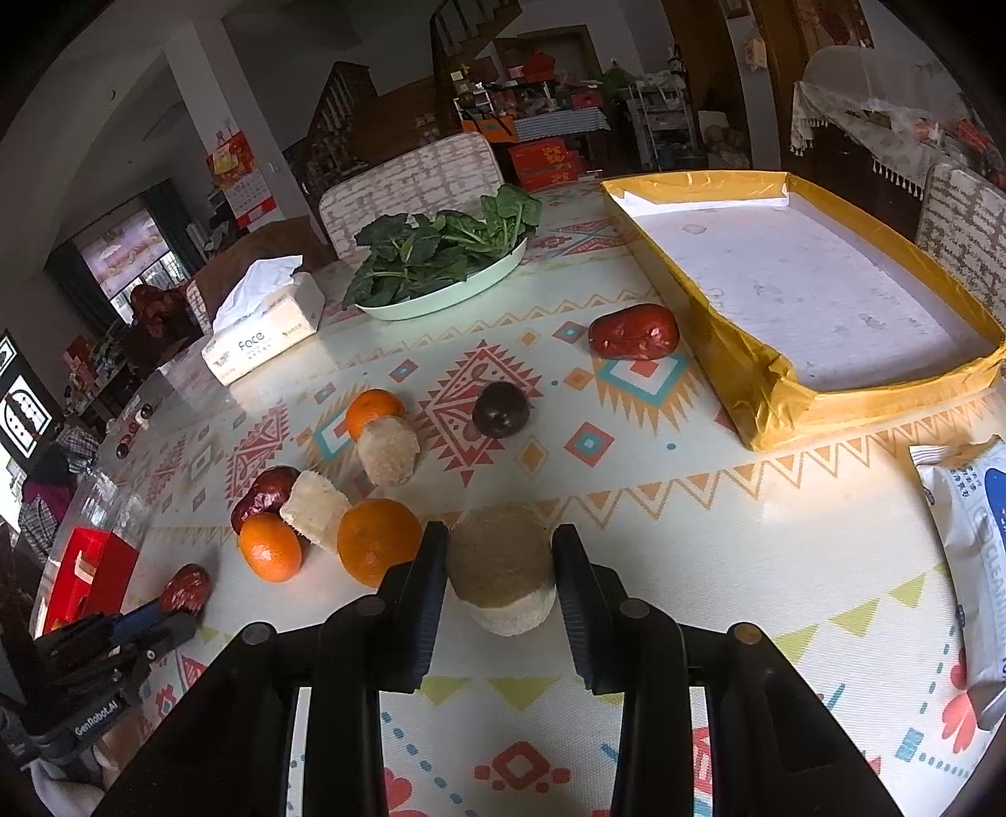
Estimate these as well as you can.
From the dark round fruit @ (501, 412) to the tissue pack @ (288, 316) it is 11.2 in.
The width of the dark round fruit @ (501, 412) is 1.0 in.
Comparing how far the dark round fruit @ (501, 412) and the tissue pack @ (288, 316) are from the camera, the nearer is the dark round fruit.
